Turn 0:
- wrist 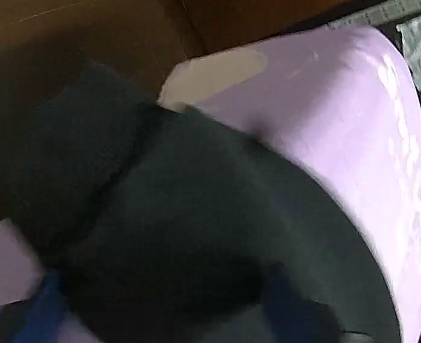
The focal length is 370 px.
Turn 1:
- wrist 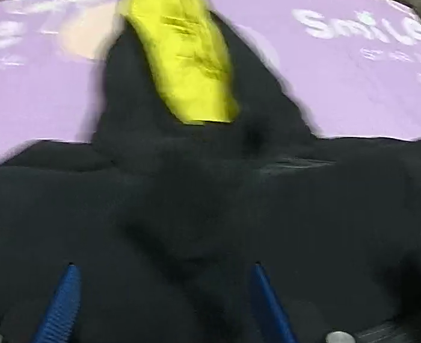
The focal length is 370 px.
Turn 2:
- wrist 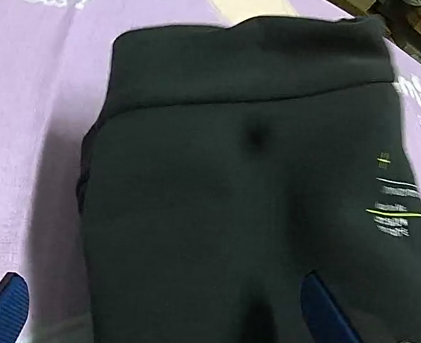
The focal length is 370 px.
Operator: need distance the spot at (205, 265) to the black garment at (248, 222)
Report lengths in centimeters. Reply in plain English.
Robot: The direct distance between the spot at (205, 265) and the black garment at (248, 222) works out to 2.4 centimetres.
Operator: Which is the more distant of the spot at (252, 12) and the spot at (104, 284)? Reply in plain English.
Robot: Of the pair the spot at (252, 12) and the spot at (104, 284), the one farther out is the spot at (252, 12).
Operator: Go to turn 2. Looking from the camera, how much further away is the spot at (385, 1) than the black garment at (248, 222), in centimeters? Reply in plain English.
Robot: Subtracting the depth of the black garment at (248, 222) from that of the spot at (385, 1) gives 99.5 centimetres.
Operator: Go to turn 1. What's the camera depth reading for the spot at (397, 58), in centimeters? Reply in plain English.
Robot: The camera is separated from the spot at (397, 58) by 45.3 centimetres.
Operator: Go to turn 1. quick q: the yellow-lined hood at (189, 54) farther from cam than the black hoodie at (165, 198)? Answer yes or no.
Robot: Yes
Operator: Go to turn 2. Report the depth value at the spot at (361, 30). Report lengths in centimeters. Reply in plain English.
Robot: The distance between the lens and the spot at (361, 30) is 15.7 centimetres.
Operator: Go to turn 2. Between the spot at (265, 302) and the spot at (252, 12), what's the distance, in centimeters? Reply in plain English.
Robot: The distance from the spot at (265, 302) to the spot at (252, 12) is 35.2 centimetres.
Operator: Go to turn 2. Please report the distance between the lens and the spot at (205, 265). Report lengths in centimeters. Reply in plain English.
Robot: Along the camera's viewing axis, the spot at (205, 265) is 12.5 centimetres out.
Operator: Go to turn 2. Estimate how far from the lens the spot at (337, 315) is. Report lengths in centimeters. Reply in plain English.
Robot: In camera coordinates, the spot at (337, 315) has a depth of 9.4 centimetres.
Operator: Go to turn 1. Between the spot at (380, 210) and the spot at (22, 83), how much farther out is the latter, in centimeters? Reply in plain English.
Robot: Seen from the camera, the spot at (22, 83) lies further off than the spot at (380, 210) by about 8.5 centimetres.
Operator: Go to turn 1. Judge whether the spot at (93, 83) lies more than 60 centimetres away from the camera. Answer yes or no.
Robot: No
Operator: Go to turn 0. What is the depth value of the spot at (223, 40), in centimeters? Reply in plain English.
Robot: The depth at the spot at (223, 40) is 119.9 centimetres.
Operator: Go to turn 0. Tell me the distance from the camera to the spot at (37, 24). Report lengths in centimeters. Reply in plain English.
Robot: The photo places the spot at (37, 24) at a depth of 86.8 centimetres.
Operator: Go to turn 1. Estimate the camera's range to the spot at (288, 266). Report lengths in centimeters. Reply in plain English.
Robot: Along the camera's viewing axis, the spot at (288, 266) is 22.0 centimetres out.
